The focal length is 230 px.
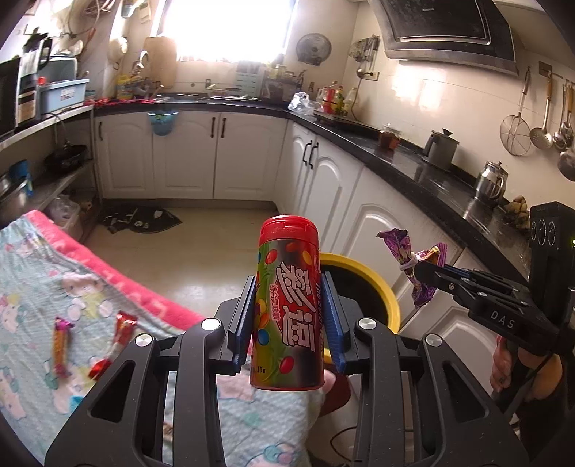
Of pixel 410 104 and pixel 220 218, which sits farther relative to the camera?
pixel 220 218

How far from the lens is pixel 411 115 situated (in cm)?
100.7

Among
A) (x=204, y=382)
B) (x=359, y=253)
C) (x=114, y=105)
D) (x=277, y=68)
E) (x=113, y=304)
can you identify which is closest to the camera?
(x=204, y=382)

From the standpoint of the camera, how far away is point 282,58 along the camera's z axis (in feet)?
4.711

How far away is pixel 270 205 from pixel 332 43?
151.8 centimetres

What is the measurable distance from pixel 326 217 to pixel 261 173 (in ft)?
2.434

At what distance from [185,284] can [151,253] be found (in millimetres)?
304

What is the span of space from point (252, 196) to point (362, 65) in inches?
53.37

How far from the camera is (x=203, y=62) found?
1296 millimetres

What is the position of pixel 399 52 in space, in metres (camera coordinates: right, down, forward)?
(0.668, -1.061, 0.879)

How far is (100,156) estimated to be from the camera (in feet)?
3.332

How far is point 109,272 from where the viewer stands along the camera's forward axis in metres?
0.288

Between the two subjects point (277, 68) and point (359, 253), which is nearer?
point (359, 253)

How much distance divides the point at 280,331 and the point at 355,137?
2.596ft

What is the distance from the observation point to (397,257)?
0.185m

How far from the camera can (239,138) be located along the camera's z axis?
125.6 centimetres

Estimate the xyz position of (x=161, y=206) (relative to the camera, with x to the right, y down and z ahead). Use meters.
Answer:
(-0.875, -0.182, 1.382)

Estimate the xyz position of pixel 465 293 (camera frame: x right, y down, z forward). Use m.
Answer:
(0.133, 0.046, 0.126)

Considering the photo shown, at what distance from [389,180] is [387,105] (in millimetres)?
1046

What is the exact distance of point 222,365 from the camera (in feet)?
0.215

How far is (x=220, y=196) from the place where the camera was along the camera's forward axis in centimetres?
146.5

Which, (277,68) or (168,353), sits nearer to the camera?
(168,353)

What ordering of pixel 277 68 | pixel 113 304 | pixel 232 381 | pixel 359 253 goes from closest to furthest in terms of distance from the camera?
pixel 232 381, pixel 113 304, pixel 359 253, pixel 277 68
